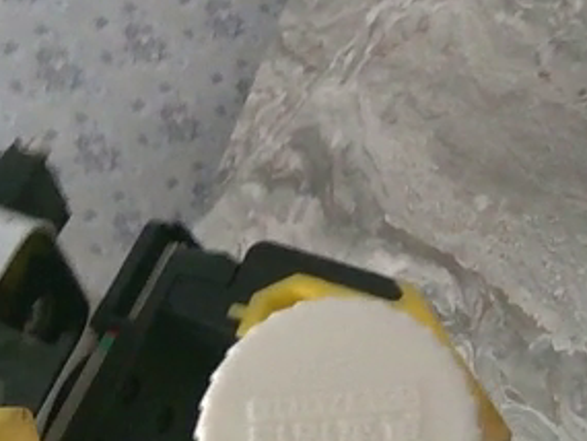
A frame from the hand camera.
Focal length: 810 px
### Depth-wise, the point at x=437, y=268 or the point at x=404, y=62: which comes first?
the point at x=437, y=268

### Which of the point at x=252, y=128 and the point at x=194, y=242 is the camera farther from?
the point at x=252, y=128

### Roughly how far is the point at x=194, y=242 from the point at x=437, y=268 in the actual scene, in inches? Round it. Say it as you would aloud.
eleven inches

### How distant is the point at x=36, y=334 from the point at x=110, y=31, in inches? Round it. Say it as you would aloud.
twenty-five inches

### Quick one: the point at x=472, y=159 or the point at x=36, y=334, which is farther out from the camera?
the point at x=472, y=159

### Estimate depth: the point at x=110, y=31. In inches, please. Round it. Say it as you would aloud.
thirty inches

### Tell me the distance between the point at x=252, y=128 and the point at x=472, y=159. In inches, please. Round it. Say it as you would aloud.
twelve inches

